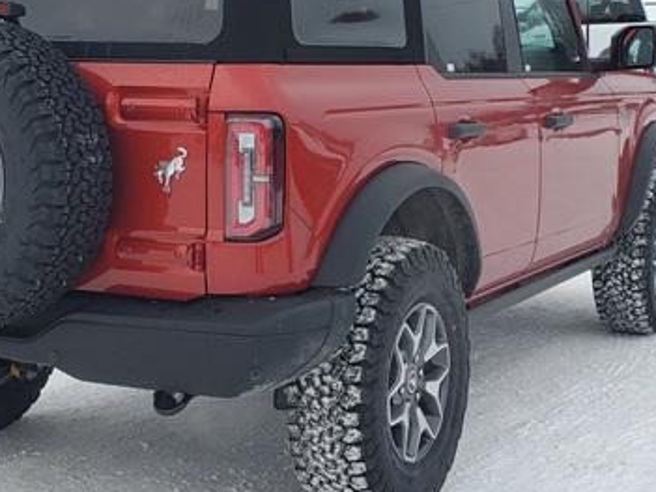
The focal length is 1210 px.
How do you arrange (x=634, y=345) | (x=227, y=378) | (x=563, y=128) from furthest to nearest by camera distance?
1. (x=634, y=345)
2. (x=563, y=128)
3. (x=227, y=378)

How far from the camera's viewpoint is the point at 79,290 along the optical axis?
348cm

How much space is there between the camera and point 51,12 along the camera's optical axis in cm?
361

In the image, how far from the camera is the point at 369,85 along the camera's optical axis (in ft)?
12.3

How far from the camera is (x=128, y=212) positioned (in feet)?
11.1

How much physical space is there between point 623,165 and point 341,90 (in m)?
2.69

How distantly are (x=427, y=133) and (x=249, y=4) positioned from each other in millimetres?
899

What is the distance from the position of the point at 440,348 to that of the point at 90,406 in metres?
1.67

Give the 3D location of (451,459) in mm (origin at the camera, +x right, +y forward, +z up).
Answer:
(400, 4051, -694)

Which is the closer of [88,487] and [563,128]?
[88,487]

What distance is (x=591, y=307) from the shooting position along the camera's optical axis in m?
6.92

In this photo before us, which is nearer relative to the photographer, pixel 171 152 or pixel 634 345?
pixel 171 152

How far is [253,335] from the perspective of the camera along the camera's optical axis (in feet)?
10.6

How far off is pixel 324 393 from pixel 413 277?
0.45 meters

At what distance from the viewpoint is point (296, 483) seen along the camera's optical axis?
166 inches

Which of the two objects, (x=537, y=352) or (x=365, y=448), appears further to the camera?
(x=537, y=352)

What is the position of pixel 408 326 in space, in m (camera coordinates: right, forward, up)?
(0.25, 3.83, -0.25)

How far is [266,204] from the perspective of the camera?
10.8ft

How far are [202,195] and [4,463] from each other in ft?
5.20

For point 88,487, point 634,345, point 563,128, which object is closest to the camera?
point 88,487

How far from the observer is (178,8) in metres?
3.46

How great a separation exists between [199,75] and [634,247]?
3.36 metres

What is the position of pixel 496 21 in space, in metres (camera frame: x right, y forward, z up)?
(0.67, 4.83, 0.89)
